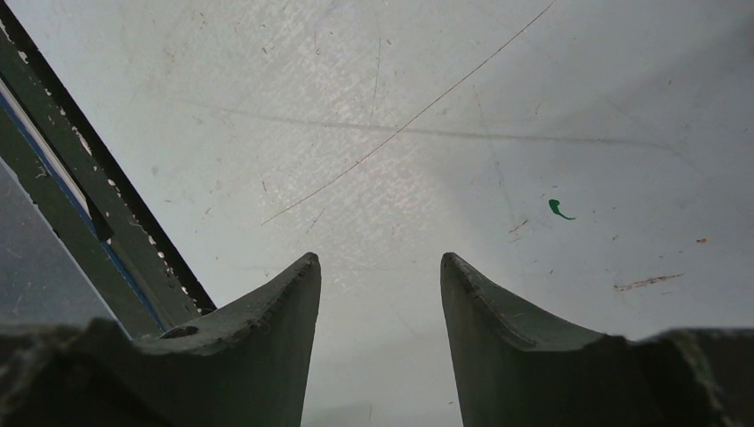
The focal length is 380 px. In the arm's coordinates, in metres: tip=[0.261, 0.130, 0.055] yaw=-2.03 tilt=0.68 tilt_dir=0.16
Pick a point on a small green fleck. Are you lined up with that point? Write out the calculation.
Small green fleck: pixel (553, 202)
Going straight down, the gripper lands at: (423, 217)
Error right in the picture ≈ 0.058 m
Error up in the picture ≈ 0.015 m
Picture right, in the arm's axes = (cos(yaw), sin(yaw)) = (cos(-2.03), sin(-2.03)) = (-0.443, -0.896)
Picture up, in the arm's axes = (-sin(yaw), cos(yaw)) = (0.896, -0.443)
Move = error right · picture right + error up · picture up = 0.058 · (-0.443, -0.896) + 0.015 · (0.896, -0.443) = (-0.012, -0.059) m
New position = tip + move = (0.261, 0.130) + (-0.012, -0.059) = (0.249, 0.071) m
Distance to move = √((-0.012)² + (-0.059)²) = 0.060 m
Lined up (within 0.02 m)? 0.060 ≥ 0.02, so no
